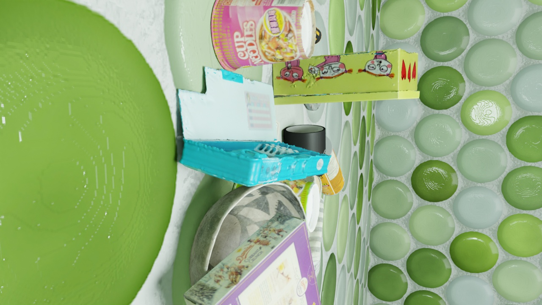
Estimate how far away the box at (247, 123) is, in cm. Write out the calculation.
Edges: (177, 110), (330, 156)
True size ≈ 20.0 cm
Size in pixels = √((330 - 177)² + (156 - 110)²) = 160 px
Focal length ≈ 390 px
Distance from the camera = focal length × true size / size in pixels = 390 × 20.0 / 160 = 48.8 cm
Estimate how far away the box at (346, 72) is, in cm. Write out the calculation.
Edges: (272, 80), (418, 72)
True size ≈ 24.3 cm
Size in pixels = √((418 - 272)² + (80 - 72)²) = 146 px
Distance from the camera = focal length × true size / size in pixels = 390 × 24.3 / 146 = 64.9 cm
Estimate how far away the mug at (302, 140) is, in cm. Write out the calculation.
Edges: (282, 133), (326, 139)
True size ≈ 8.7 cm
Size in pixels = √((326 - 282)² + (139 - 133)²) = 44 px
Distance from the camera = focal length × true size / size in pixels = 390 × 8.7 / 44 = 77.1 cm
